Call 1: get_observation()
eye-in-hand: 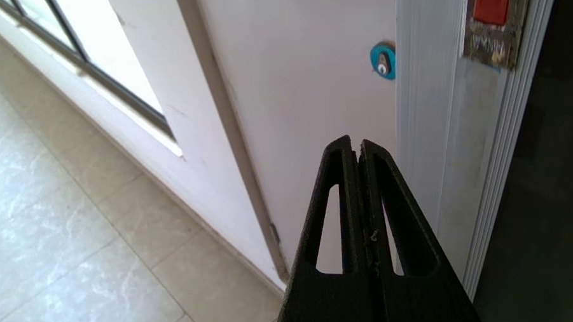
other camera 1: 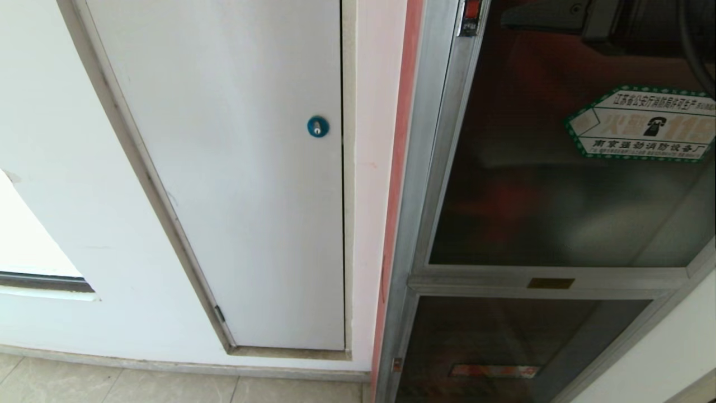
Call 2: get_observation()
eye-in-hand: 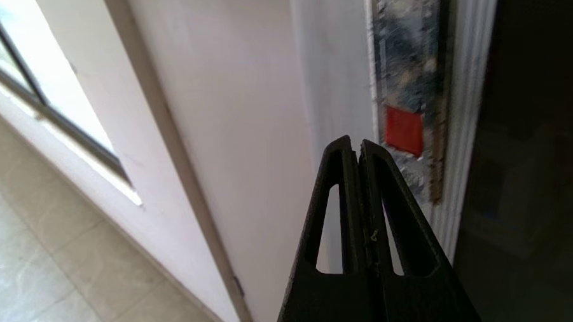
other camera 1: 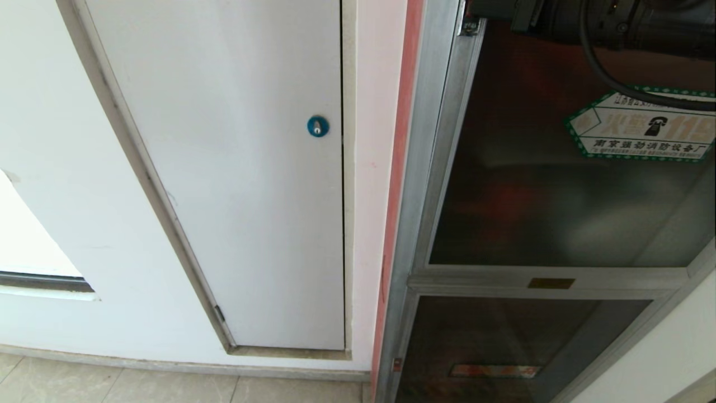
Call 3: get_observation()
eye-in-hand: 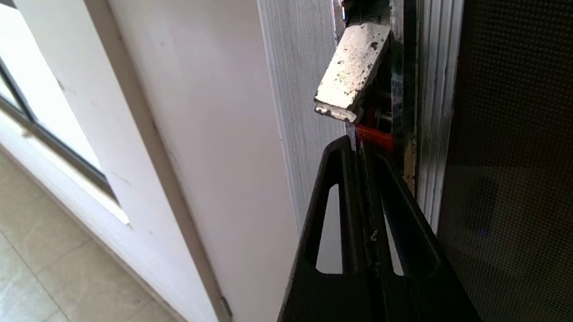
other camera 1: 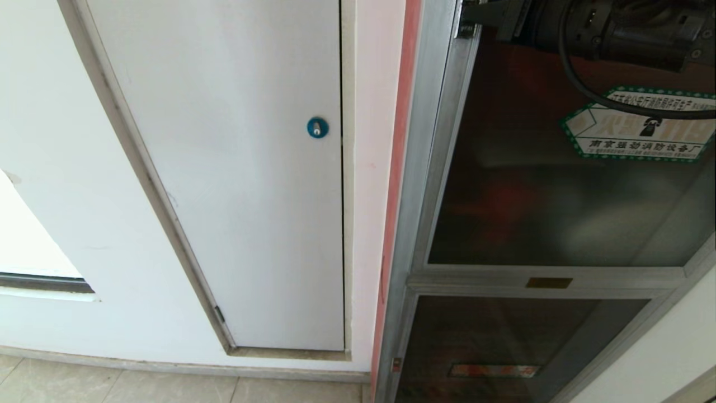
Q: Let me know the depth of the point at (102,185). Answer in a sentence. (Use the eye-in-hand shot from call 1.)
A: That's 2.30 meters.
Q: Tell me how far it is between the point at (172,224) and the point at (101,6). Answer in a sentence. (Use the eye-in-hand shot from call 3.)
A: That's roughly 0.54 meters.
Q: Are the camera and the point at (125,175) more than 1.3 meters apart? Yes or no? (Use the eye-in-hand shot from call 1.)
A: yes
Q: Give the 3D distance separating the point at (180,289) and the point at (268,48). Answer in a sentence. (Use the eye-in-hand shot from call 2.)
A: I'd say 1.49 meters.
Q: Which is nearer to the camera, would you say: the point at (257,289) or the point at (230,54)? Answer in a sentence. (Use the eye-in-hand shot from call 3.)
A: That's the point at (230,54).
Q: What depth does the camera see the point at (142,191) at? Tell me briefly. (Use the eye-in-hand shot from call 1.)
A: Depth: 2.21 meters.
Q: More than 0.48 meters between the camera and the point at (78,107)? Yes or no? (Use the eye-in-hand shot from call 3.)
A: yes
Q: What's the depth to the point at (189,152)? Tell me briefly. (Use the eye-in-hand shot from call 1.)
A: 1.42 meters or so.
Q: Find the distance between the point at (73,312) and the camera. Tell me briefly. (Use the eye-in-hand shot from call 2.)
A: Approximately 1.82 meters.
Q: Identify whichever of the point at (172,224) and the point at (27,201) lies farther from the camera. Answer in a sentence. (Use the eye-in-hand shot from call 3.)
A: My answer is the point at (27,201).
